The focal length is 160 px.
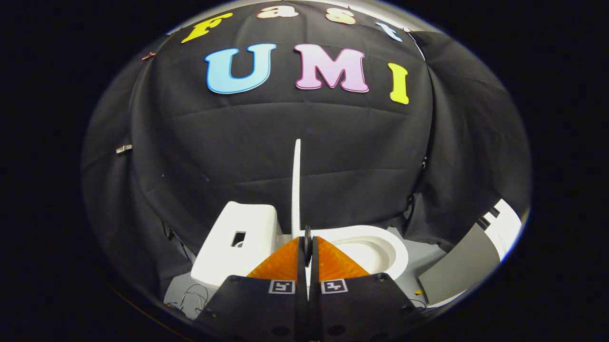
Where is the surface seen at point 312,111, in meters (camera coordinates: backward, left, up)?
(-0.631, -0.016, 0.331)

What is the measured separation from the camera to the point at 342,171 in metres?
0.79

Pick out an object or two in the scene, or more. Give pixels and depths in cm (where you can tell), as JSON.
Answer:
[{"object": "open bowl", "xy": [376, 247], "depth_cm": 55.8}, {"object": "bench", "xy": [418, 257], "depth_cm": 90.8}, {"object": "black cloth wall", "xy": [237, 142], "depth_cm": 61.1}, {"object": "grey board", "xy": [459, 268]}, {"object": "tank", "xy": [237, 238], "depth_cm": 37.0}, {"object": "toilet lid", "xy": [296, 185]}]

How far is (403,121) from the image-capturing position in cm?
74.1

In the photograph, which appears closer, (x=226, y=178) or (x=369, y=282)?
(x=369, y=282)

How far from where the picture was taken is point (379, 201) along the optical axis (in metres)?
0.97

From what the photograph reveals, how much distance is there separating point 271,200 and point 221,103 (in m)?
0.59

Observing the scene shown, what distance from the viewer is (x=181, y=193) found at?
0.63m

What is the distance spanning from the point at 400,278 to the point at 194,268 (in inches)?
49.16

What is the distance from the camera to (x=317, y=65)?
530 mm

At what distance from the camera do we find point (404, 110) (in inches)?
27.91

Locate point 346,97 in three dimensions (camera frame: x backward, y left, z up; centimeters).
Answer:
(-62.9, -17.8, 43.0)

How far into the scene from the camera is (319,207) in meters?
0.86

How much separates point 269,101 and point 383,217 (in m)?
1.15

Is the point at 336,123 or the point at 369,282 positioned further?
the point at 336,123

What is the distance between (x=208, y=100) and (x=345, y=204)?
3.147 ft

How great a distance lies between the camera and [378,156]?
80.8 cm
